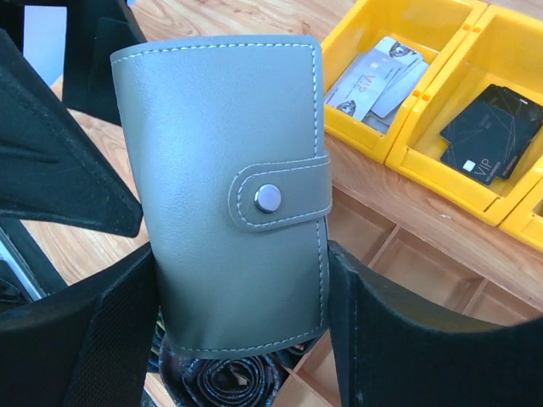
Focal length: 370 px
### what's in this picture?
A gripper holds a grey stitched wallet with a snap strap above a wooden surface, with yellow bins of cards nearby.

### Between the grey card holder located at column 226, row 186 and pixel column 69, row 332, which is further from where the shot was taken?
Between pixel column 69, row 332 and the grey card holder located at column 226, row 186, the more distant from the lens is the grey card holder located at column 226, row 186.

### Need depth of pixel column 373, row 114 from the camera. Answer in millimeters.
Pixel column 373, row 114 lies at roughly 423 mm from the camera.

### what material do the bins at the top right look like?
Yellow plastic

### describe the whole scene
A grey wallet-style case with a snap closure is held between dark gripper fingers in the middle of the view. Behind it on a wood-look surface are yellow bins, one with pale cards and one with black cards marked VIP. Below is a divided tray with empty compartments, and a dark coiled item is partly visible under the case.

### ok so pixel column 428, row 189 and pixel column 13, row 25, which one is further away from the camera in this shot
Checking pixel column 428, row 189 against pixel column 13, row 25, the farther from the camera turns out to be pixel column 428, row 189.

